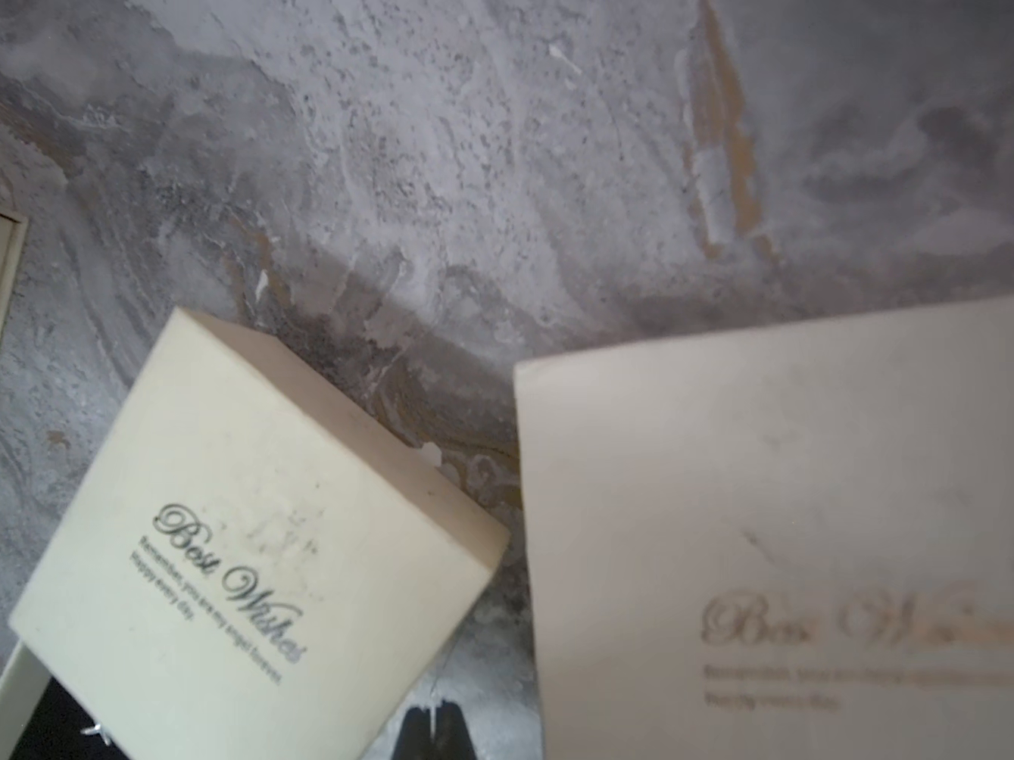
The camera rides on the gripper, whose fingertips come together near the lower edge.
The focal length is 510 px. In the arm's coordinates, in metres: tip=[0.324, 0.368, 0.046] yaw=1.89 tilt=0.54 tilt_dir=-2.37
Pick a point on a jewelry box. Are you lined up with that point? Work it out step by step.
Jewelry box: at (251, 565)
Where the gripper would land: (471, 671)
Offset right in the image: about -0.035 m
Offset up in the image: about 0.029 m
Image right, in the arm's axes = (cos(yaw), sin(yaw)) = (cos(1.89), sin(1.89)) = (-0.314, 0.949)
Image up, in the arm's axes = (-sin(yaw), cos(yaw)) = (-0.949, -0.314)
Move = offset right * image right + offset up * image up = -0.035 * (-0.314, 0.949) + 0.029 * (-0.949, -0.314) = (-0.017, -0.042) m
Target = tip + move = (0.324, 0.368) + (-0.017, -0.042) = (0.307, 0.326) m
Distance to move = sqrt((-0.017)^2 + (-0.042)^2) = 0.045 m
Lined up (within 0.02 m)? 0.045 >= 0.02, so no
